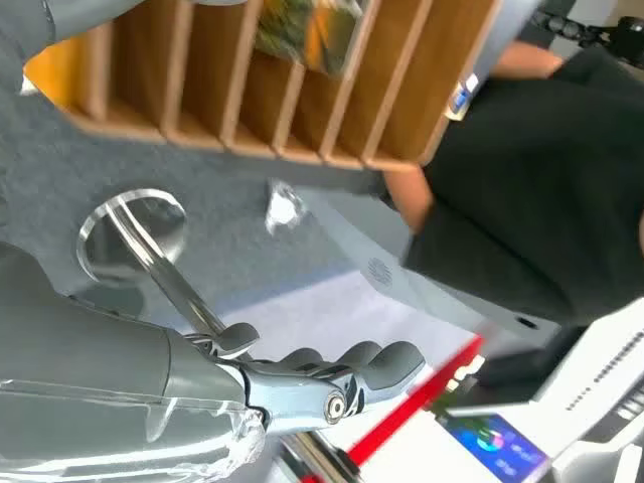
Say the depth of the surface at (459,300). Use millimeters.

1060

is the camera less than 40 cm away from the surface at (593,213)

no

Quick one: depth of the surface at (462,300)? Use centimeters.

105.1

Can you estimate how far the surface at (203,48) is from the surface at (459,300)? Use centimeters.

98.8

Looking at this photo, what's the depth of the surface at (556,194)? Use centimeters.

63.6

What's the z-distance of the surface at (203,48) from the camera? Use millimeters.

175

